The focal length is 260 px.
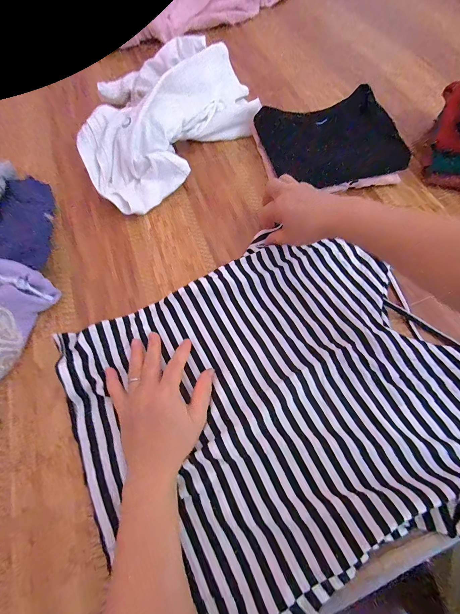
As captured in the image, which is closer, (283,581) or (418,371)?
(283,581)

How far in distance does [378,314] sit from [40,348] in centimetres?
44.5

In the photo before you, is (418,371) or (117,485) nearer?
(117,485)

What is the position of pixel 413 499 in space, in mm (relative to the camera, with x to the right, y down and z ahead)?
(178, 187, 256)

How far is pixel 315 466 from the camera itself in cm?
28.1

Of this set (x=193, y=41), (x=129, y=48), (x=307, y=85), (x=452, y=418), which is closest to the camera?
(x=452, y=418)

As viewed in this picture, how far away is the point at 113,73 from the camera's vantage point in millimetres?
620

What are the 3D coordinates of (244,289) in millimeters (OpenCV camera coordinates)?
(20, -24, 361)

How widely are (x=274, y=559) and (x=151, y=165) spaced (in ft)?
1.720

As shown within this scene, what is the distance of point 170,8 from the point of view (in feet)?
2.110

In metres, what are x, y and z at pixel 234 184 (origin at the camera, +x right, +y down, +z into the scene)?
(0.008, -0.211, 0.453)

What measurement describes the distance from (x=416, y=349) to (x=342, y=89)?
0.558 metres

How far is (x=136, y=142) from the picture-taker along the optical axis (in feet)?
1.364

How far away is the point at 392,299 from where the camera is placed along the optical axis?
1.185ft

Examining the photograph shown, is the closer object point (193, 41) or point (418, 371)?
point (418, 371)

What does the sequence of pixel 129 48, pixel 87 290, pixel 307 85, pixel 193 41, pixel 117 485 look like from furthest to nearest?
pixel 129 48 > pixel 307 85 > pixel 193 41 > pixel 87 290 > pixel 117 485

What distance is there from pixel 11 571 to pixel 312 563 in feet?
0.941

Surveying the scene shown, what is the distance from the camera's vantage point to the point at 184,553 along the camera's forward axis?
25.2 centimetres

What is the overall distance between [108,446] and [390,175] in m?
0.573

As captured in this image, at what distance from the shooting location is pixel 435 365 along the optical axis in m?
0.322

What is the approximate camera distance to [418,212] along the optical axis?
443 millimetres

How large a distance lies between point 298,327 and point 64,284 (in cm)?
33.5

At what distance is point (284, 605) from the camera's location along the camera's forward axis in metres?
0.232
